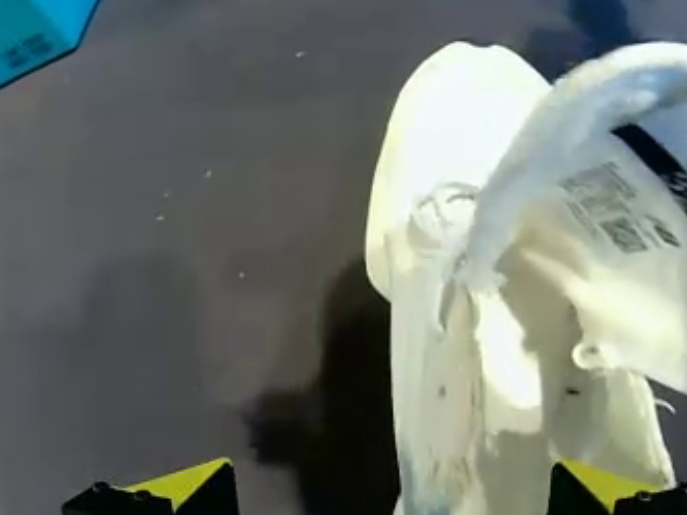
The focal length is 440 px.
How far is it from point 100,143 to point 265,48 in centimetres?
12.2

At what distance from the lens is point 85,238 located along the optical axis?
23.2cm

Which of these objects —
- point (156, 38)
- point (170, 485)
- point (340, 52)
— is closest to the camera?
point (170, 485)

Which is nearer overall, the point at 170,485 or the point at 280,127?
the point at 170,485

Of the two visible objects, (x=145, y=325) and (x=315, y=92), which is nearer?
(x=145, y=325)

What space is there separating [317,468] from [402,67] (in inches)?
8.55

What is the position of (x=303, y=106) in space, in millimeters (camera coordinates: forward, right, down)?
(234, -24, -84)

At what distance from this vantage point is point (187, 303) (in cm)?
21.3

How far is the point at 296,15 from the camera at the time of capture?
25.5 centimetres

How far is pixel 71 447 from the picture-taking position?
202mm

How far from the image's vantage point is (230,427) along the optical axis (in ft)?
0.641

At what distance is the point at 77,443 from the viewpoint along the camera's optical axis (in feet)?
0.664

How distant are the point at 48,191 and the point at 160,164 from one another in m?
0.095

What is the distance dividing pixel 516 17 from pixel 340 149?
0.491 ft

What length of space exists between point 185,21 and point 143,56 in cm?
3.8

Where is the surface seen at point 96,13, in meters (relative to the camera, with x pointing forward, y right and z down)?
(0.291, -0.218, -0.214)

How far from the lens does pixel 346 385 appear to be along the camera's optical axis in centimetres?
19.4

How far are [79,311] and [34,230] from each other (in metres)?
0.077

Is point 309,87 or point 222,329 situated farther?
point 309,87

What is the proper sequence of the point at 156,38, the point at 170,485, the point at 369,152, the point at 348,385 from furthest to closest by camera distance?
the point at 156,38, the point at 369,152, the point at 348,385, the point at 170,485

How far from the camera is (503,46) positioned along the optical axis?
0.761ft

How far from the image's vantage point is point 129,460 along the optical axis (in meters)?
0.197

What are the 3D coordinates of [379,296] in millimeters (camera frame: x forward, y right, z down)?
(203, 17, 18)
